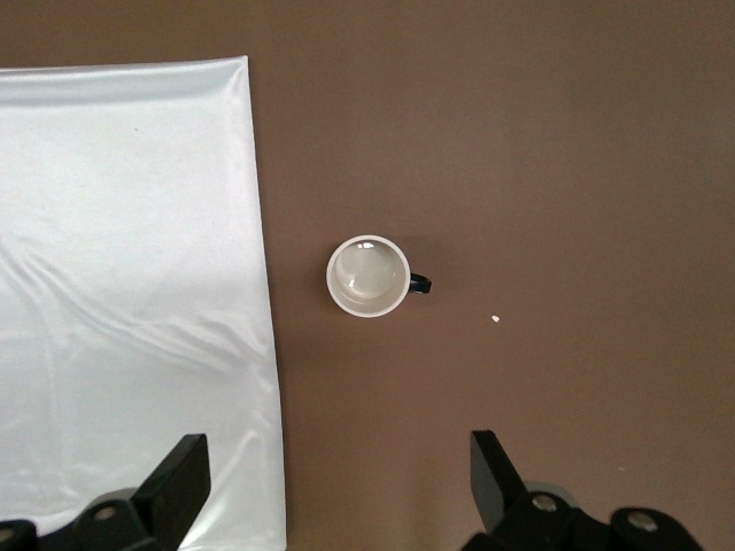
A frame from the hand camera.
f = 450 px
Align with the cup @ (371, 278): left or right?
right
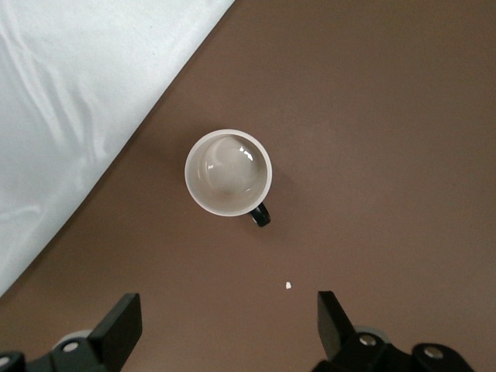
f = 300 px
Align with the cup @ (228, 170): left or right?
left
